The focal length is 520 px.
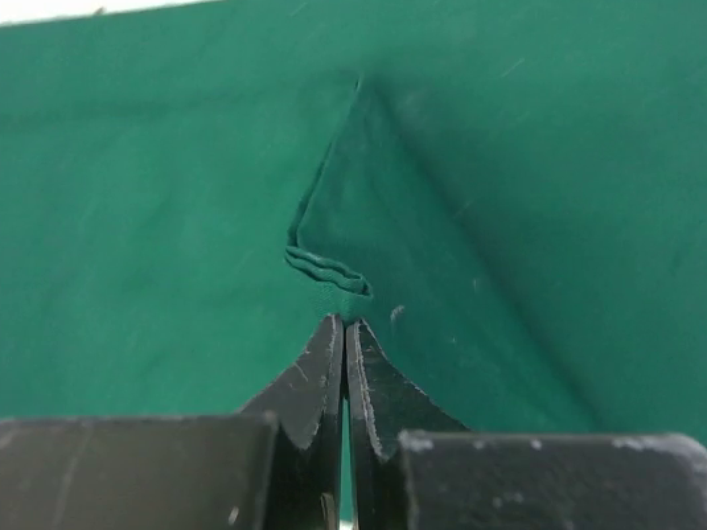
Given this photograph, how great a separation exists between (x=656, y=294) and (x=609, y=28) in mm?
127

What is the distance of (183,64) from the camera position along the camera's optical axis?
0.319 m

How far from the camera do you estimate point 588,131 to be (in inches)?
9.81

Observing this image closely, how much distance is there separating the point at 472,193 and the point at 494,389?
0.327 feet

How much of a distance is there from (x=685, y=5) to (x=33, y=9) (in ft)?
1.296

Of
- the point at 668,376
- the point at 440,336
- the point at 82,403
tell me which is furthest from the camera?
the point at 82,403

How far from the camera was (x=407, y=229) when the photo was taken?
0.793 ft

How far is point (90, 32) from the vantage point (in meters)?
0.340

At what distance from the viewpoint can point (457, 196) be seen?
0.274 meters

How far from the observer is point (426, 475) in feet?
0.106

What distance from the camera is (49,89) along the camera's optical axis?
1.177ft

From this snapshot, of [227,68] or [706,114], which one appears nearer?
[706,114]

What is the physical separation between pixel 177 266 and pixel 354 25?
0.603 feet

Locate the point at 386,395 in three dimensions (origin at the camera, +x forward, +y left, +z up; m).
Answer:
(0.088, -0.006, -0.022)

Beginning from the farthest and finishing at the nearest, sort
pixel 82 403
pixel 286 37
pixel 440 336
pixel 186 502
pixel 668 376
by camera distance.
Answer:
pixel 82 403, pixel 286 37, pixel 668 376, pixel 440 336, pixel 186 502

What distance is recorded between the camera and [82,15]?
341mm

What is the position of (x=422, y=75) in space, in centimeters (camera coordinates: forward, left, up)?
(27.1, -3.6, 9.9)

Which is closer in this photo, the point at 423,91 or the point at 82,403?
the point at 423,91

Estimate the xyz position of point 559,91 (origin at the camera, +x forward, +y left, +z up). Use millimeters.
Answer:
(251, -100, 84)

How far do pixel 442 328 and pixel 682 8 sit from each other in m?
0.178

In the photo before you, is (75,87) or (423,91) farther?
(75,87)

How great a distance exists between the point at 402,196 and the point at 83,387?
0.293 metres

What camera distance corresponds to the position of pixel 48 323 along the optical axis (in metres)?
0.393
